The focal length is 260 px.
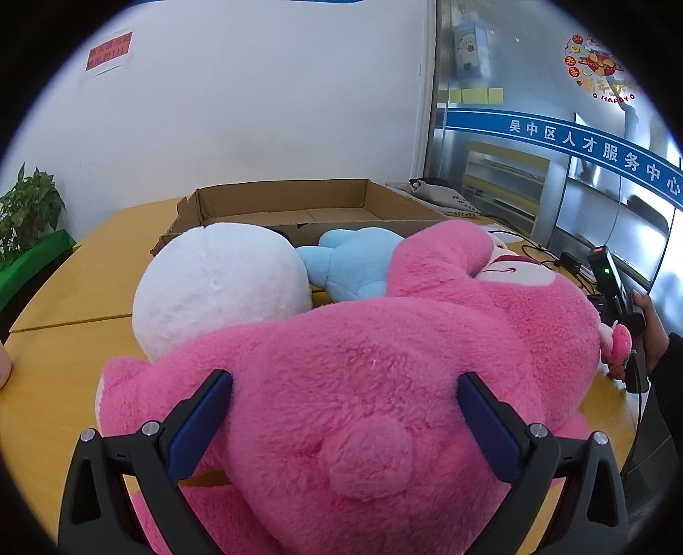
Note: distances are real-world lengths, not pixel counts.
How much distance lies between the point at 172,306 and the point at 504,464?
0.686 feet

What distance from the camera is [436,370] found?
0.108m

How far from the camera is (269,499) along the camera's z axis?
8.6 centimetres

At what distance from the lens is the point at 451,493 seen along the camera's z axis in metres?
0.082

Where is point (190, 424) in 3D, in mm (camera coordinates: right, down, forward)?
(-55, 47, 73)

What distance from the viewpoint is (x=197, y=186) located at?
85.4 cm

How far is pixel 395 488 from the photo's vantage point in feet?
0.264

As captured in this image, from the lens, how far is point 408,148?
1.061 meters

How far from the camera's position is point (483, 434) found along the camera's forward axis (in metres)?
0.080

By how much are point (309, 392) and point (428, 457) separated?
5.8 cm

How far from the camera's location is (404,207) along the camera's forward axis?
0.544 meters

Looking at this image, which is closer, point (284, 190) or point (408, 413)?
point (408, 413)

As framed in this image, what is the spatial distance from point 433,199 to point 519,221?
35.0cm

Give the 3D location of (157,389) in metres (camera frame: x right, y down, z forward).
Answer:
(-0.099, 0.052, 0.106)

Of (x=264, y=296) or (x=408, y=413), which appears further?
(x=264, y=296)

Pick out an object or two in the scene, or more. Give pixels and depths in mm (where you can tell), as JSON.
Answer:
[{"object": "white plush", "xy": [217, 286], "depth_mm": 170}, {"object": "open cardboard box", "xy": [298, 205], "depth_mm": 626}, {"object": "light blue plush", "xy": [354, 265]}, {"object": "potted plant", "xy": [25, 209]}, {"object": "big pink plush bear", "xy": [384, 363], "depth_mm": 104}]

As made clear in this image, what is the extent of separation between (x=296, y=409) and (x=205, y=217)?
56.2 cm

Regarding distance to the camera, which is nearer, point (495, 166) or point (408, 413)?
point (408, 413)
